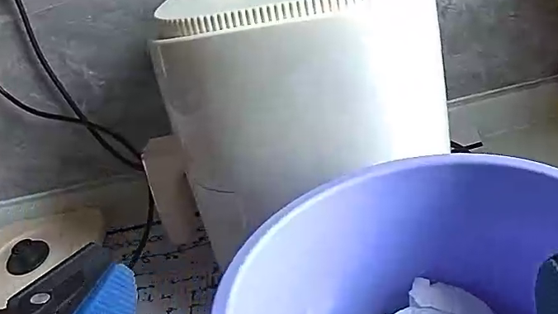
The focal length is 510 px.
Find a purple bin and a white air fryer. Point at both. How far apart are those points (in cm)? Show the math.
Purple bin: at (478, 224), depth ≈ 27.8 cm
White air fryer: at (299, 71), depth ≈ 29.2 cm
Difference across the image ≈ 13.5 cm
Depth difference = 29.2 - 27.8 = 1.4 cm
Total distance = √(difference across the image² + depth difference²) = √(13.5² + 1.4²) = 13.6 cm
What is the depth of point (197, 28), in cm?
29.3
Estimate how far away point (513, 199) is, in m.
0.26
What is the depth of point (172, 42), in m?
0.30
